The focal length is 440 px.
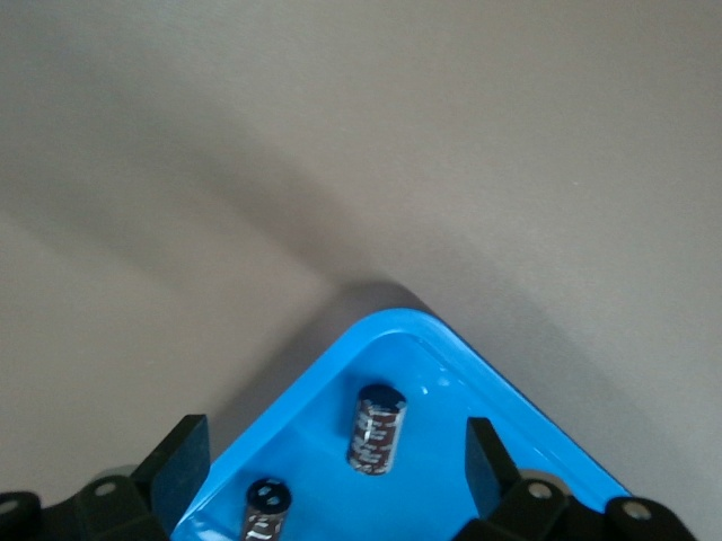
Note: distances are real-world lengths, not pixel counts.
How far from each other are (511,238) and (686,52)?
129mm

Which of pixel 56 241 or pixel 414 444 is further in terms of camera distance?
pixel 414 444

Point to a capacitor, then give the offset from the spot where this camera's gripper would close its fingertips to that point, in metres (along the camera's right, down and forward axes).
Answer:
[380,427], offset (0.020, 0.025, 0.084)

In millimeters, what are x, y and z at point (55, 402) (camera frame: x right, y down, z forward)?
(-193, 80, 271)

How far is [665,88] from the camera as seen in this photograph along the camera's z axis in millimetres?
232

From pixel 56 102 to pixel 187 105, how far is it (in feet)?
0.217

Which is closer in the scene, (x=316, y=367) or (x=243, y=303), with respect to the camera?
(x=316, y=367)

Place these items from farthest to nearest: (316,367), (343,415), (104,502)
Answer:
(343,415)
(316,367)
(104,502)

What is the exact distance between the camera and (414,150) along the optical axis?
0.774 feet

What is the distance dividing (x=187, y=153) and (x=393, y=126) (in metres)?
0.110

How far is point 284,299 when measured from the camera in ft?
0.845

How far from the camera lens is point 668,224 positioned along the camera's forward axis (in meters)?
0.254

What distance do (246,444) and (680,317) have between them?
27.5cm

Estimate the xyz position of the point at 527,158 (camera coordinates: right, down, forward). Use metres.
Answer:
(0.090, -0.064, 0.240)

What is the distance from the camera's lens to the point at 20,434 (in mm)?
277

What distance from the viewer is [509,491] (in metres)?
0.106

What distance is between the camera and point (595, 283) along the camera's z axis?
26.2cm

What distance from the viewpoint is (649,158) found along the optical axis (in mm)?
242
